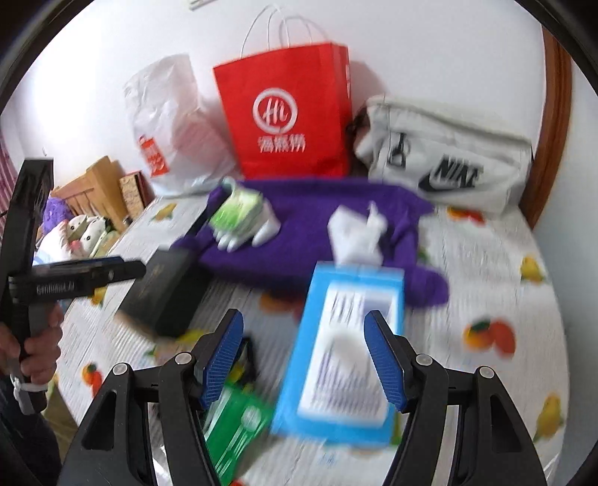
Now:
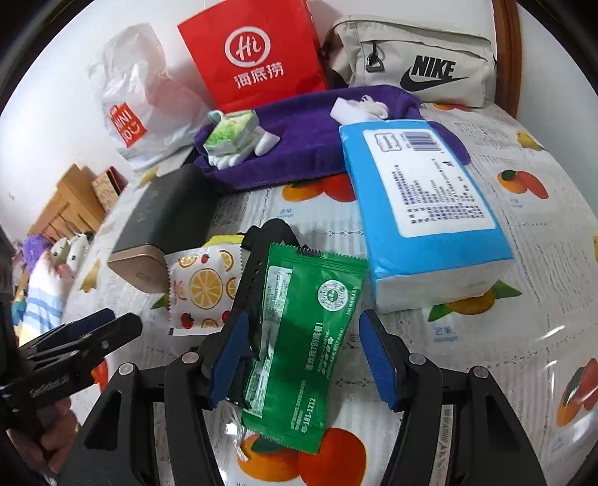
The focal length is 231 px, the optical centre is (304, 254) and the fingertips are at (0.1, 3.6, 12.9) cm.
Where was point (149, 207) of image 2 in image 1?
[149, 285]
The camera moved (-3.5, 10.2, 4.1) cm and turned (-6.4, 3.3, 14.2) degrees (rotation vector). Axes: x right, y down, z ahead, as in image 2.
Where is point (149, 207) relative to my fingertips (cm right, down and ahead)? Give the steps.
In image 1: (149, 285)
Lens distortion: too large to triangulate
Depth by eye ~ 18.4 cm
Right of the camera ~ -15.0 cm
Down from the camera ~ -4.6 cm
From the fingertips = (right, down, depth) - fingertips = (-15.0, -4.6, 18.4) - (0.1, 3.6, 12.9) = (-15.1, -8.2, 5.5) cm
Would closing now pinch that exact spot? no
